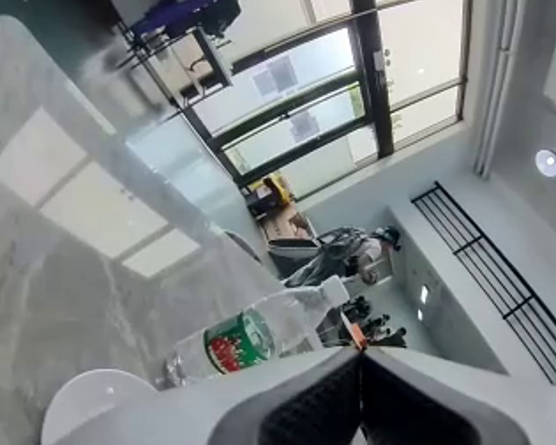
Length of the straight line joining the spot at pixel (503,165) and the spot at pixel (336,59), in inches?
189.3 in
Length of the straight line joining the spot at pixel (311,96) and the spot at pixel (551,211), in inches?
210.7 in
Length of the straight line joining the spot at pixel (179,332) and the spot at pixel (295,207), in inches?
164.2 in
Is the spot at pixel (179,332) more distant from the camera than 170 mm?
yes
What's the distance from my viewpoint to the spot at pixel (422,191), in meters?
5.263 m
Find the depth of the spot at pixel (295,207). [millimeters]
4508 mm
